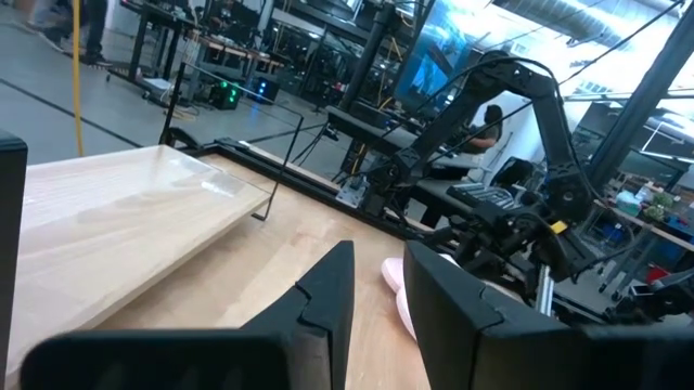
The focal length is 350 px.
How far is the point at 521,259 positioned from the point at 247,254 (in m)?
0.403

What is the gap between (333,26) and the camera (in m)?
4.315

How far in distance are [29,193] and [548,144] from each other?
674mm

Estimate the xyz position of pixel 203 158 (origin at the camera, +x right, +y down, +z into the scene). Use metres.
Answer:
(-0.293, -0.079, 0.700)

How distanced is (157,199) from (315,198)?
39.0cm

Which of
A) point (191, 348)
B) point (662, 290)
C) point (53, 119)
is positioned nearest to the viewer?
point (191, 348)

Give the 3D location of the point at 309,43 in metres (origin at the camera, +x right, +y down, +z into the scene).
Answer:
(-0.506, -1.952, 4.416)

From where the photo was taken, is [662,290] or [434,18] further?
[434,18]

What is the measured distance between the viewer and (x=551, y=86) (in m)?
0.563

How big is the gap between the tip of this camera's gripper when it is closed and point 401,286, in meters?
0.411

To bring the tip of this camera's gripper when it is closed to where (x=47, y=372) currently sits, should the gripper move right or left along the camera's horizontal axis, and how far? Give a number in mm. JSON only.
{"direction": "left", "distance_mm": 42}

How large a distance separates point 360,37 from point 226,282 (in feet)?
14.581

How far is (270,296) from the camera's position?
1.327ft

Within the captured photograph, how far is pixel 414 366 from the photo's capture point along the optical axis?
0.397m

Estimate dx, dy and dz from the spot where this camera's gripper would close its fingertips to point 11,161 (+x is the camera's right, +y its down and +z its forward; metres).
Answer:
(-0.144, -0.033, 0.028)

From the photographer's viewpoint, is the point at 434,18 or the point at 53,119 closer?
the point at 434,18

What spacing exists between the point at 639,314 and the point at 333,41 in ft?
14.237

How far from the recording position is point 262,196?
54.1 cm

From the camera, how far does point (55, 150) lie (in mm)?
2146

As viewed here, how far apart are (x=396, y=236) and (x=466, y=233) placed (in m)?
0.182

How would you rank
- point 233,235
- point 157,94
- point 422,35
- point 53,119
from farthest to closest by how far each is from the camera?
point 157,94 → point 53,119 → point 422,35 → point 233,235

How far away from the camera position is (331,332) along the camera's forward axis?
0.061 metres

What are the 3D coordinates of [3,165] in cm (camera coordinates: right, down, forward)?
(-13.5, -1.3, 13.6)

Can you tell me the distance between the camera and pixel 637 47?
11.640ft

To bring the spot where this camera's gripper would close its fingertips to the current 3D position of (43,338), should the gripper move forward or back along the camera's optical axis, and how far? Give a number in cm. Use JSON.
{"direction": "forward", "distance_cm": 10.1}

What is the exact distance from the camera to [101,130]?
8.833ft
